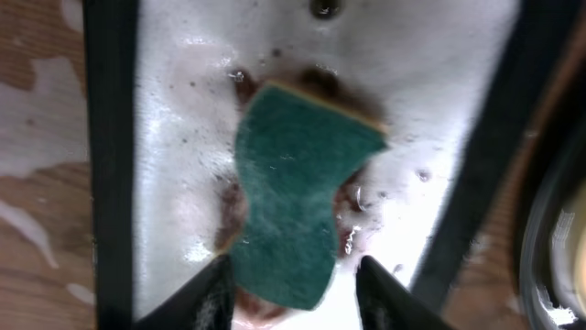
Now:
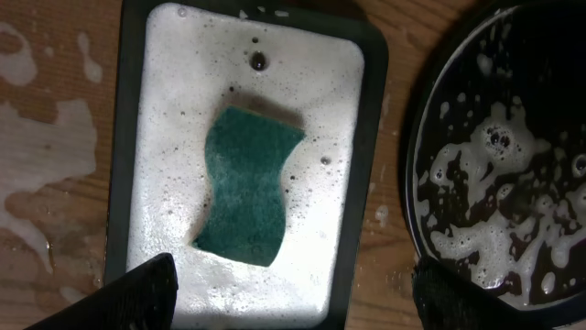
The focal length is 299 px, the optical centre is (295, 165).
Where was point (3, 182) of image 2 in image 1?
out of view
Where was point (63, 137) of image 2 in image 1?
[47, 110]
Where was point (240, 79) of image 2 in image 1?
[292, 35]
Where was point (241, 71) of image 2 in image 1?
[294, 21]
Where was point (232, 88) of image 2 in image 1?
[277, 51]
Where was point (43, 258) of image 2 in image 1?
[45, 252]
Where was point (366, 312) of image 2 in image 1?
out of view
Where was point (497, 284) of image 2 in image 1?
out of view
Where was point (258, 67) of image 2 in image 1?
[323, 14]
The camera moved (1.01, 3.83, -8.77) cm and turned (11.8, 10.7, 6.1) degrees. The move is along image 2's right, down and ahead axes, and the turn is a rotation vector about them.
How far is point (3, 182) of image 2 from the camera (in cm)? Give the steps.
Same point in image 1: out of view, so can't triangulate
Depth by eye ≈ 22.0 cm
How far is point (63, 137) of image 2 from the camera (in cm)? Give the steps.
Same point in image 1: (47, 110)
Lens distortion: small
Without the rotation = (47, 110) rotated by (-11.8, -10.7, -6.1) degrees = (-65, 203)
Shift in x = -65 − 63 = -128 px
Pixels from centre = -65 − 295 = -360 px
Depth = (focal length × move right − pixels from centre × move ahead) / shift = (299 × 1.01 − (-360) × (-8.77)) / (-128) = (301.99 − 3157.2) / (-128) = -2855.21 / (-128) = 22.3 cm
